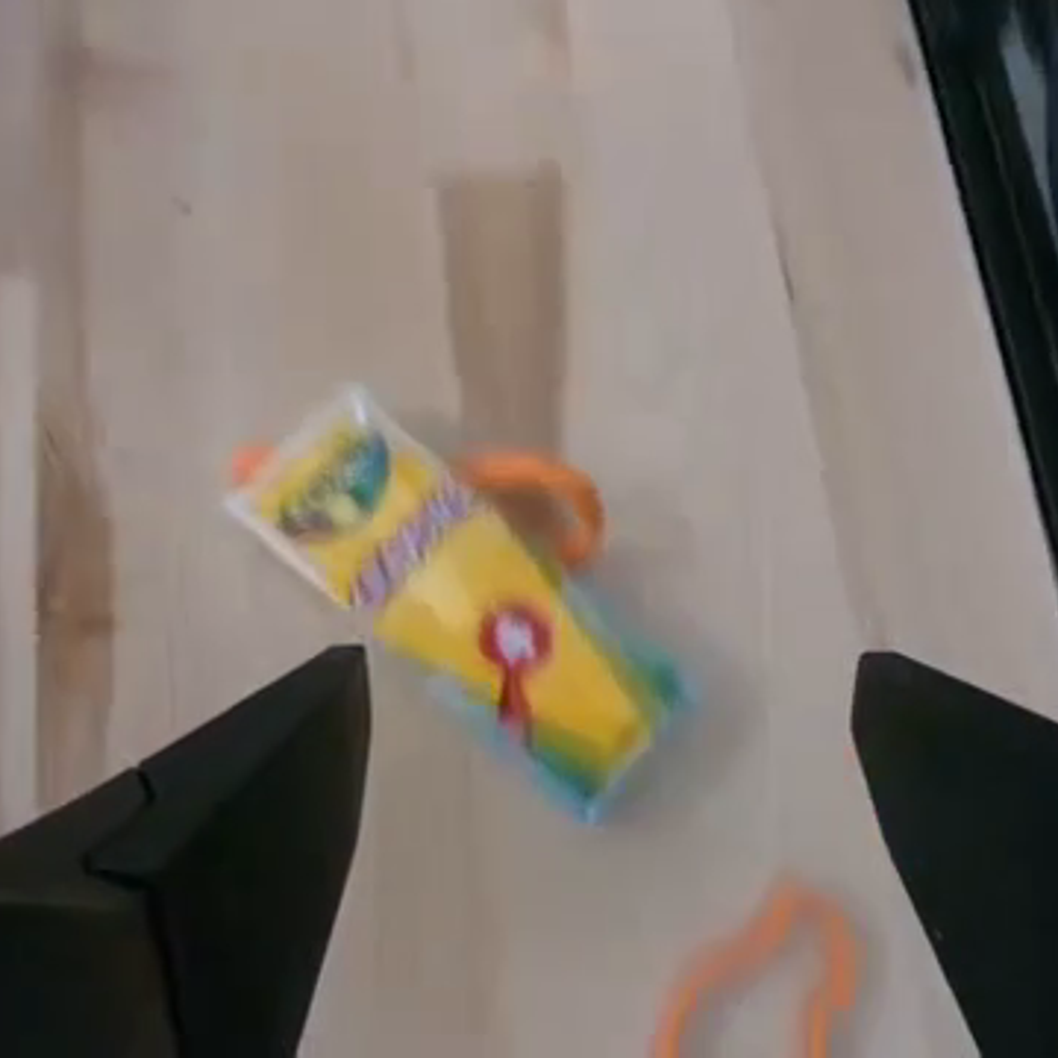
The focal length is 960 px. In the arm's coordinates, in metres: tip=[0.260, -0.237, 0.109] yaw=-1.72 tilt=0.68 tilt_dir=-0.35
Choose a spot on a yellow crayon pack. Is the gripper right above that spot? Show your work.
Yellow crayon pack: at (454, 601)
Spot straight below the gripper: (503, 765)
Error right in the image ≈ -0.011 m
Error up in the image ≈ 0.032 m
Image right, in the arm's axes = (cos(yaw), sin(yaw)) = (cos(-1.72), sin(-1.72)) = (-0.149, -0.989)
Image up, in the arm's axes = (-sin(yaw), cos(yaw)) = (0.989, -0.149)
Move = error right * image right + error up * image up = -0.011 * (-0.149, -0.989) + 0.032 * (0.989, -0.149) = (0.033, 0.006) m
New position = tip + move = (0.260, -0.237) + (0.033, 0.006) = (0.293, -0.231) m
Length of the move = sqrt(0.033^2 + 0.006^2) = 0.034 m
Lined up (within 0.02 m)? 0.034 >= 0.02, so no
